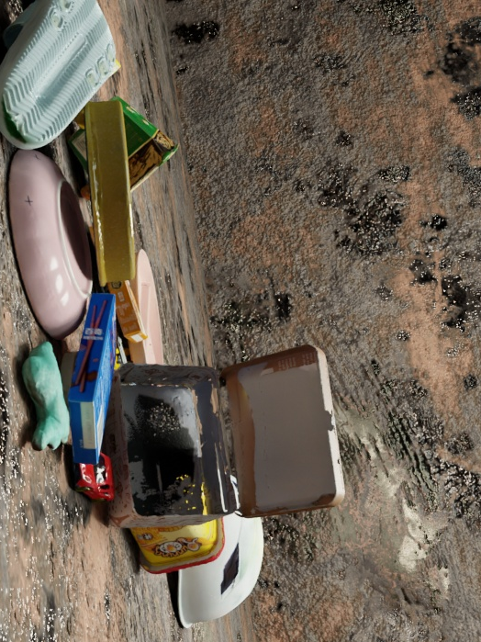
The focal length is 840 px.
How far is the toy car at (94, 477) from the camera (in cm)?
85.1
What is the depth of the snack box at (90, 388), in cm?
82.3
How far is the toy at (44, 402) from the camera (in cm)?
72.1
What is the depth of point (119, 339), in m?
1.075
